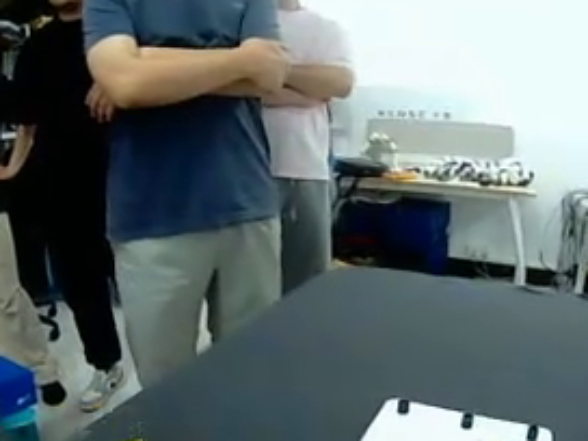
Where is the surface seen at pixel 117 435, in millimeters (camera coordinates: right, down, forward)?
(-163, 189, 358)

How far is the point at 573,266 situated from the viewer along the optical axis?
223.6 centimetres

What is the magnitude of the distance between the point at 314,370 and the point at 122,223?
0.534 meters

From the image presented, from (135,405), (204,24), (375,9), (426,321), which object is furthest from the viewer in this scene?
(375,9)

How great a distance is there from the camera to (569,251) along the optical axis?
2340mm

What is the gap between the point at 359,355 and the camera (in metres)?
0.508

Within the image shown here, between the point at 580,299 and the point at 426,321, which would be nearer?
the point at 426,321

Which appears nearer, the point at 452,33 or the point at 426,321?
the point at 426,321

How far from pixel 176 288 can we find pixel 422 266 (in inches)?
93.28

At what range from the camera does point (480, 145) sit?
292.8cm

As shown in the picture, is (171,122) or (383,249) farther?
(383,249)

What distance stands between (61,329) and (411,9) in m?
3.190

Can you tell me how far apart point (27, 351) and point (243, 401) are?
1.700 metres

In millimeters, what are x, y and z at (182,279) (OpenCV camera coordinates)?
(-223, 115, 890)

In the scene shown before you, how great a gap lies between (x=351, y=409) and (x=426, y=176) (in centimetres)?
259.8

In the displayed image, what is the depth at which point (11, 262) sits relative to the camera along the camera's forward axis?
157.7cm

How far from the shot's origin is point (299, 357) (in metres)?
0.508

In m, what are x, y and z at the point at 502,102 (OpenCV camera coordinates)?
(1.402, -0.845, 2.827)

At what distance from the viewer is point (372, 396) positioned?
1.381 ft

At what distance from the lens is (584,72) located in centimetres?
247.3

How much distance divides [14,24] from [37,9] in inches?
45.62

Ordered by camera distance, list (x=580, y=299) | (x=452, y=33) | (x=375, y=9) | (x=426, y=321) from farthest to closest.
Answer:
1. (x=375, y=9)
2. (x=452, y=33)
3. (x=580, y=299)
4. (x=426, y=321)

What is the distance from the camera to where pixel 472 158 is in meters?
2.923
